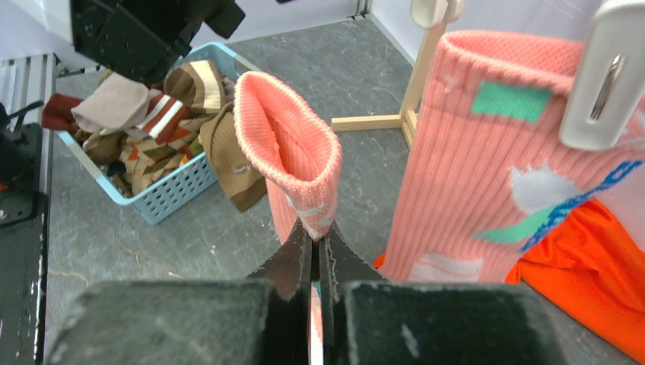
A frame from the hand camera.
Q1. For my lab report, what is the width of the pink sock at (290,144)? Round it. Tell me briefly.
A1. The pink sock at (290,144): about 1 in.

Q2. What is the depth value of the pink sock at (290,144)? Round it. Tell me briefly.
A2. It's about 5 in away.

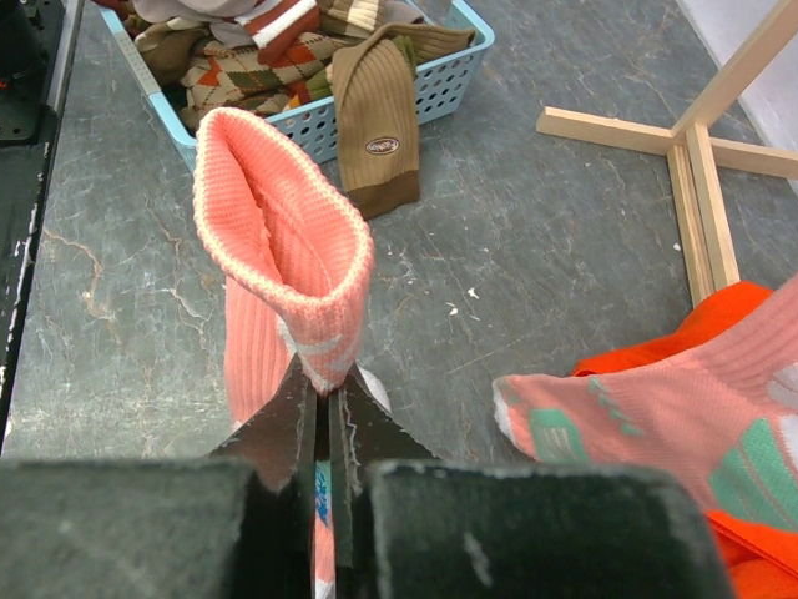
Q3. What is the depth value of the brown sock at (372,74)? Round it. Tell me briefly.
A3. It's about 16 in away.

